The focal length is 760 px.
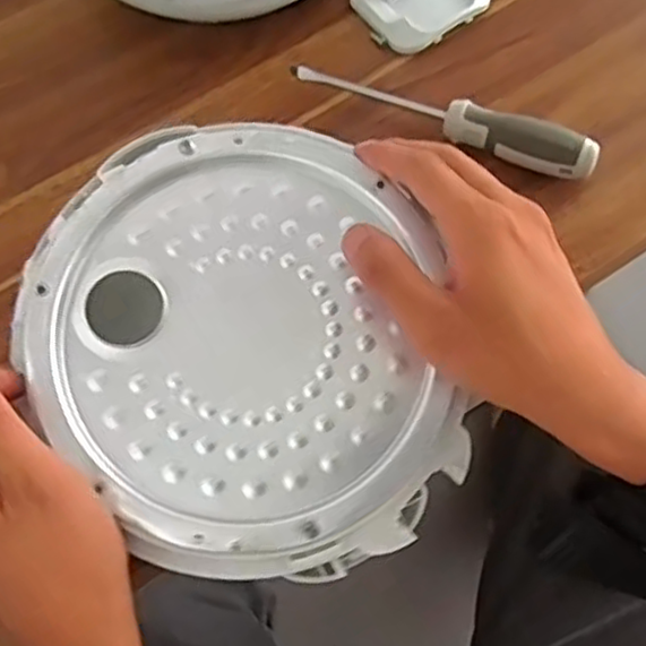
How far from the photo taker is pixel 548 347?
0.948ft

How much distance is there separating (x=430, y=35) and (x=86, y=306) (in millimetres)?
274

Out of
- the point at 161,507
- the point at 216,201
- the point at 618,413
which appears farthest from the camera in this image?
the point at 216,201

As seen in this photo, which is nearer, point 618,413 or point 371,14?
point 618,413

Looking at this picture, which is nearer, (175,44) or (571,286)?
(571,286)

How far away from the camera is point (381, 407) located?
1.081ft

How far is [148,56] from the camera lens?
1.635 ft

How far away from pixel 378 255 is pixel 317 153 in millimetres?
74

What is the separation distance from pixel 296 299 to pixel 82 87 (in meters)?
0.25

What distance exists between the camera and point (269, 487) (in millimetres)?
324

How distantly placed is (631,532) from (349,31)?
34.6 cm

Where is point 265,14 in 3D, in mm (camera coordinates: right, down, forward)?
(-35, -194, 499)

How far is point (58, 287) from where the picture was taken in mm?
341

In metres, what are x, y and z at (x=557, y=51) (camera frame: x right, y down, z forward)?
(0.147, -0.169, 0.474)

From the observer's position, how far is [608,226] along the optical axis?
1.395ft

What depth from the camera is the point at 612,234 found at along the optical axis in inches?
16.62

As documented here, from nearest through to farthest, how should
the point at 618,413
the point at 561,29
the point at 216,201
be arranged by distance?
1. the point at 618,413
2. the point at 216,201
3. the point at 561,29

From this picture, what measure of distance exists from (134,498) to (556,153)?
0.28 metres

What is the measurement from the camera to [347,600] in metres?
1.14

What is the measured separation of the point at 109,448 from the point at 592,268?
269 mm

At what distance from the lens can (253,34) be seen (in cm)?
49.5

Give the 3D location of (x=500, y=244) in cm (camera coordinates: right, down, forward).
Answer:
(7.0, -3.0, 29.5)

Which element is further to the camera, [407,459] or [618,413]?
[407,459]
